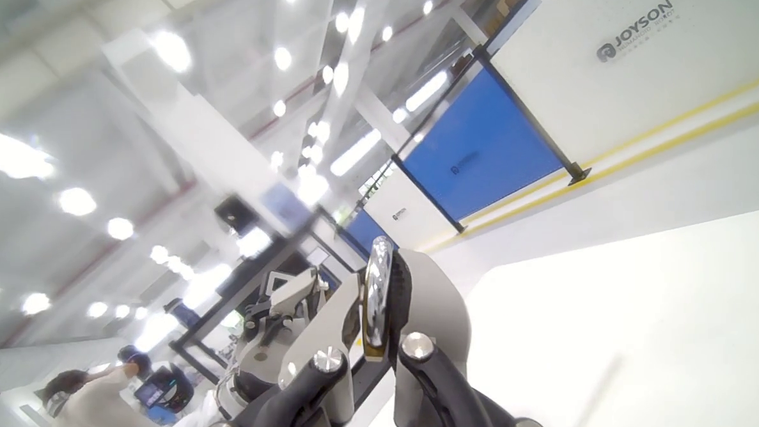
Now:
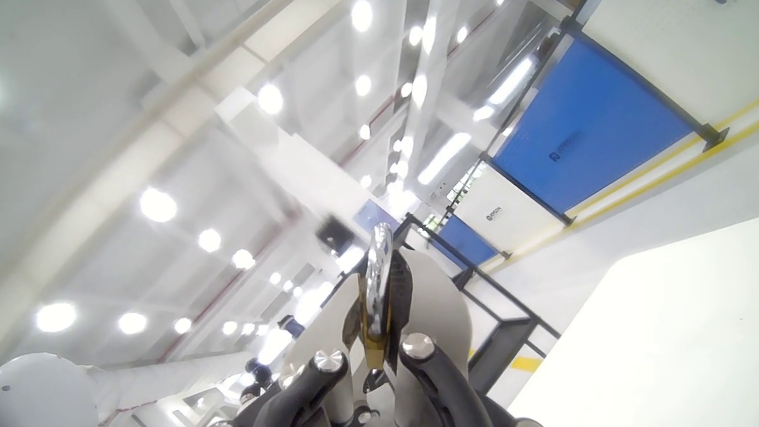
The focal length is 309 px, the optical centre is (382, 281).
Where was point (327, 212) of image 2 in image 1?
[230, 188]
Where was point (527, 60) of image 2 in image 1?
[443, 74]
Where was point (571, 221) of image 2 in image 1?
[463, 229]
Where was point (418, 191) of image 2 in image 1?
[330, 180]
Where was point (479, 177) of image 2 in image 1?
[390, 176]
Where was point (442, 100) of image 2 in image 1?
[362, 94]
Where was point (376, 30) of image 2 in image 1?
[303, 5]
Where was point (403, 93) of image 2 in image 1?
[325, 77]
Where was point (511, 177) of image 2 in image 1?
[417, 181]
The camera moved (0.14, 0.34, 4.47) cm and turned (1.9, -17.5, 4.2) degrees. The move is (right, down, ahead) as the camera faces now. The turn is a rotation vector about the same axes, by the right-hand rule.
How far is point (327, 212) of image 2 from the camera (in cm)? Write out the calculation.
In image 1: (230, 188)
Lens distortion: small
Without the rotation = (230, 188) rotated by (-1.9, 17.5, -4.2) degrees = (330, 214)
Shift in x = 330 - 327 = 3 px, too small to triangulate
Estimated depth ≈ 339.7 cm
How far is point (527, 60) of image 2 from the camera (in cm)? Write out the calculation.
In image 1: (443, 74)
Lens distortion: too large to triangulate
Estimated depth ≈ 523.9 cm
